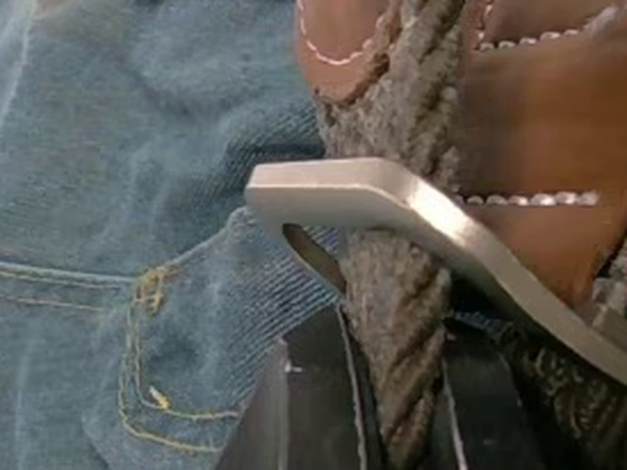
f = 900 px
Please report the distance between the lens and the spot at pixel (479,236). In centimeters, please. It's 7.4 centimeters away.
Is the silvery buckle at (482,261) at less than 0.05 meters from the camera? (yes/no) No
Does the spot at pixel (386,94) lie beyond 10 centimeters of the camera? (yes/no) No
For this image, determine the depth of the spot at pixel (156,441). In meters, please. Close to 0.176 meters.
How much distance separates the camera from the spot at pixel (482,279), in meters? Its depth is about 0.076 meters.
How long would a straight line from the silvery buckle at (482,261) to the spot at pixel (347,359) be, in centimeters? Approximately 1.4 centimeters.
